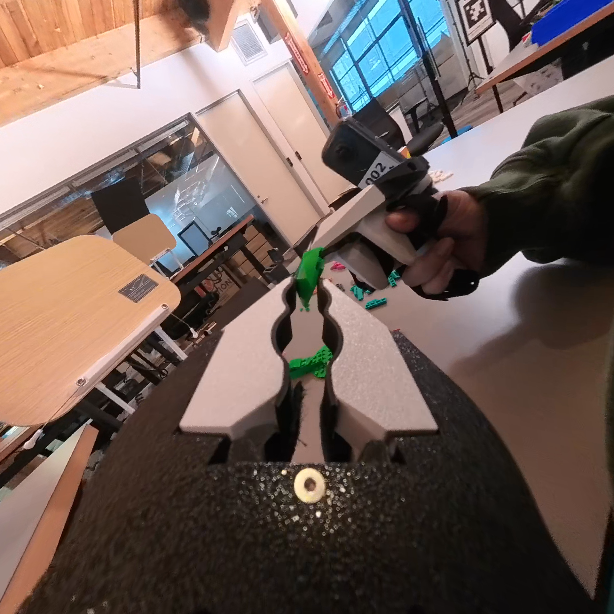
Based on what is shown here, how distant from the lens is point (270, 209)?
14.663 feet

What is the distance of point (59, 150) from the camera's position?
2.98 metres

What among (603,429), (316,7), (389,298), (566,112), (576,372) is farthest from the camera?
(316,7)

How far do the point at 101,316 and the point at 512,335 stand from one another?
0.61m

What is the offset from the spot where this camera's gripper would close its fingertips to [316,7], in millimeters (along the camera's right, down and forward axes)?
(144, -4417, 3660)

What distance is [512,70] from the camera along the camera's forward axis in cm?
135.6

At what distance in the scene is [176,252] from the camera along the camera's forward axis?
3693 millimetres

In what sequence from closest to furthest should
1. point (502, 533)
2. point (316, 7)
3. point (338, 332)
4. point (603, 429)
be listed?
point (502, 533) < point (338, 332) < point (603, 429) < point (316, 7)

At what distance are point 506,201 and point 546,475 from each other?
18.2 cm

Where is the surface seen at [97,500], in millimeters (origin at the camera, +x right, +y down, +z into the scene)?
(-41, 38, 51)

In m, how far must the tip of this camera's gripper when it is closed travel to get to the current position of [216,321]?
0.61

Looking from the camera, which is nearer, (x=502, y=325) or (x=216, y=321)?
(x=502, y=325)

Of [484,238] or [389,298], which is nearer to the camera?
[484,238]

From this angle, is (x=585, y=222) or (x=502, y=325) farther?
(x=502, y=325)

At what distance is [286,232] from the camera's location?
4.65m

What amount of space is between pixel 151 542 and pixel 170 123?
476.1 cm

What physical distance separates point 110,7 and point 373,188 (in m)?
4.80

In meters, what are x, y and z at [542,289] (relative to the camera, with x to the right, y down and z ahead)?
(0.213, -0.016, 0.233)

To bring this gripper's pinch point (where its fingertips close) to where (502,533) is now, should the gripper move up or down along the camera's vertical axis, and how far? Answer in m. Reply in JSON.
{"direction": "down", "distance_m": 0.054}

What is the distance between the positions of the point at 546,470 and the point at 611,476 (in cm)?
2.7

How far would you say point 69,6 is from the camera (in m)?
2.60

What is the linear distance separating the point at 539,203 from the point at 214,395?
24.8 centimetres

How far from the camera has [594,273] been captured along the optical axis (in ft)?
0.70

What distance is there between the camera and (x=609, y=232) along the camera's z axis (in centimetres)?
17.8

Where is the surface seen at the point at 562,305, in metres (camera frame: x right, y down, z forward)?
(0.208, -0.001, 0.211)

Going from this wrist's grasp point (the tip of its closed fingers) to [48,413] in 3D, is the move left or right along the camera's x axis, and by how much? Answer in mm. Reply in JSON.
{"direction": "left", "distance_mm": 370}

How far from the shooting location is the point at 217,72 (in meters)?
3.86
